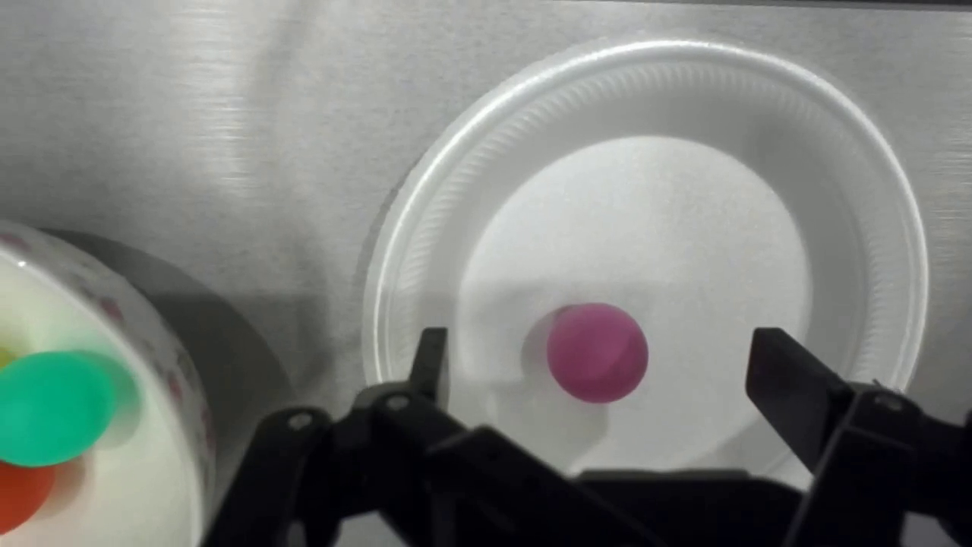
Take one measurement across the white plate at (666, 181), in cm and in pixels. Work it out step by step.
Actual size ~ 22.6 cm
Opposite edges: (378, 242), (926, 272)
Size in pixels = sqrt((926 - 378)**2 + (272 - 242)**2) = 549 px
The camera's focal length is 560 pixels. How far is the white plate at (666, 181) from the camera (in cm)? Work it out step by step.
Distance from the camera = focal length * actual size / size in pixels = 560 * 22.6 / 549 = 23.1 cm
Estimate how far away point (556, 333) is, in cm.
21.4
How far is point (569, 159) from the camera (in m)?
0.22
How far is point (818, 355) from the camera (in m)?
0.25
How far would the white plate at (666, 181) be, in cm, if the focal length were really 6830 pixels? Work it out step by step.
Distance from the camera = focal length * actual size / size in pixels = 6830 * 22.6 / 549 = 281.2 cm
